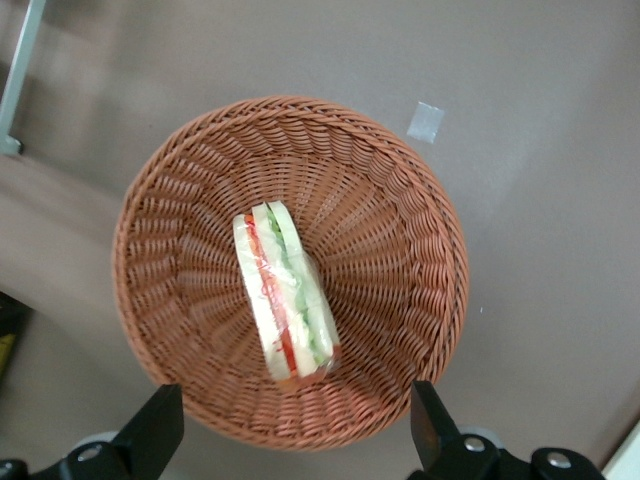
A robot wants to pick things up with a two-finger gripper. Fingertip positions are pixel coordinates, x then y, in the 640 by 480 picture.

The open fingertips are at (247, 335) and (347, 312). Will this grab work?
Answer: Yes

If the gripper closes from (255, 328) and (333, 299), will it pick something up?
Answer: Yes

